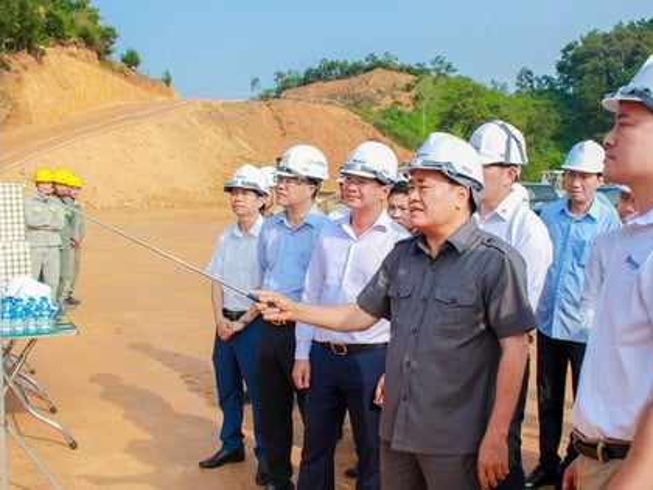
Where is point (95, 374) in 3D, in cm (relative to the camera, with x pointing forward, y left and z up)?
(747, 222, -125)

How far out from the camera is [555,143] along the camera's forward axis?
67309 mm

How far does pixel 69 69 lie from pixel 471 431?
46.9 meters

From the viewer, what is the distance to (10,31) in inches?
1681

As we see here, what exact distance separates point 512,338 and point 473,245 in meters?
0.38

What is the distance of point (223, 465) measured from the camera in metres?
5.12

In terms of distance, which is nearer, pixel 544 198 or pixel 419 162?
pixel 419 162

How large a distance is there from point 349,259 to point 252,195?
4.30 feet

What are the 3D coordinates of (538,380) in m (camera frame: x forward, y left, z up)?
(4.74, -1.34, -0.86)

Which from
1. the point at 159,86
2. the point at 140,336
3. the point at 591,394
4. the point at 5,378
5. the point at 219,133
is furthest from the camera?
the point at 159,86

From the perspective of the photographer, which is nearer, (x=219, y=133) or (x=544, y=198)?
(x=544, y=198)

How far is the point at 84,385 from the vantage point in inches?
279

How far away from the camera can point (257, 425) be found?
195 inches

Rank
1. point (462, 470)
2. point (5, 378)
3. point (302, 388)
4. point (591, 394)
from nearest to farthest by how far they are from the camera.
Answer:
point (591, 394), point (462, 470), point (302, 388), point (5, 378)

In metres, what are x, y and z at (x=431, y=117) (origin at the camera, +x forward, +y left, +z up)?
(65.86, -9.15, 11.11)

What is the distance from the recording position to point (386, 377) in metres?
2.98

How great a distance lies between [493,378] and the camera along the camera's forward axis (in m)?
2.84

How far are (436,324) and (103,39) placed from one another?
54.5 meters

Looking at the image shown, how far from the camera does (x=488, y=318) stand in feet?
9.04

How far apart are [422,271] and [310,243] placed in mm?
1707

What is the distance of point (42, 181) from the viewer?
9.13m

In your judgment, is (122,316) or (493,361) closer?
(493,361)

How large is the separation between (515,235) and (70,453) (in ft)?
11.2
